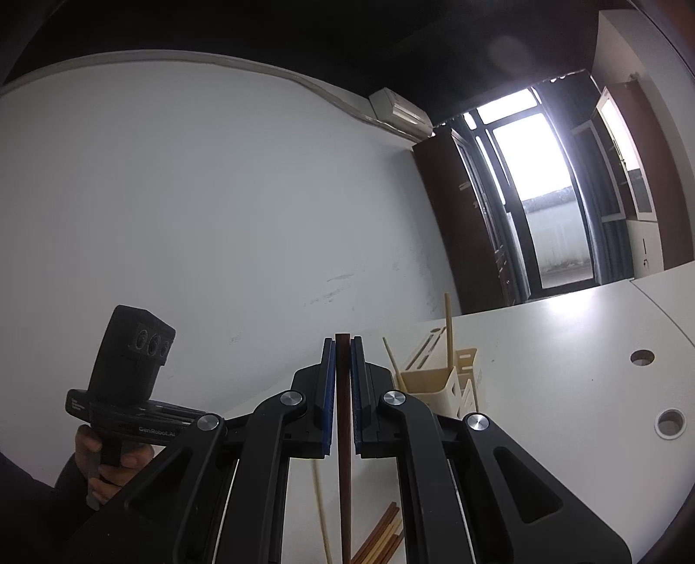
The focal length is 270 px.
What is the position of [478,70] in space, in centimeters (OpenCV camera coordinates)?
(105.6, -173.7, 146.5)

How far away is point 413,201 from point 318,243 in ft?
3.162

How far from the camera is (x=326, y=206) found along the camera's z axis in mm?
1140

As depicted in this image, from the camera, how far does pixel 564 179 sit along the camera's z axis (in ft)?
5.978

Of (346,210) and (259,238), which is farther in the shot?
(346,210)

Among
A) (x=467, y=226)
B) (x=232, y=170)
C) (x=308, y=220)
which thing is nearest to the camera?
(x=232, y=170)

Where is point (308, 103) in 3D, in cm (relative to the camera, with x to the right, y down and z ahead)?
(-21.5, -96.4, 118.3)

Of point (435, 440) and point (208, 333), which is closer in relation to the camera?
point (435, 440)

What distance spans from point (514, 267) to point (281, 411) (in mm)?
2683

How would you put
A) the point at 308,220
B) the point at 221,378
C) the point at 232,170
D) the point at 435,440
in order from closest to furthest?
1. the point at 435,440
2. the point at 221,378
3. the point at 232,170
4. the point at 308,220

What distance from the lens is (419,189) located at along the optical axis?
6.077 feet

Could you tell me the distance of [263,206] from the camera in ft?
2.974

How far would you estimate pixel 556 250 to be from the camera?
2085 mm

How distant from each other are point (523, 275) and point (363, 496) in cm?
261.4

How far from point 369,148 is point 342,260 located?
812mm

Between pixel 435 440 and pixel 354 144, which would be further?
pixel 354 144

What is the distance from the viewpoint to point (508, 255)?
215.5 cm

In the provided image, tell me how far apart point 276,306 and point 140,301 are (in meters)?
0.450

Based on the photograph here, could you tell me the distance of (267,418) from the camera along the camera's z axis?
0.229 ft

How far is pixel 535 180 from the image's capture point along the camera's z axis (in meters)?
2.038

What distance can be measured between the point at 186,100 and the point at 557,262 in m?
3.115

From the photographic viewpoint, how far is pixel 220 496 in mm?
52

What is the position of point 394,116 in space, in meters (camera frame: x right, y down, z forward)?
(0.324, -1.178, 1.604)
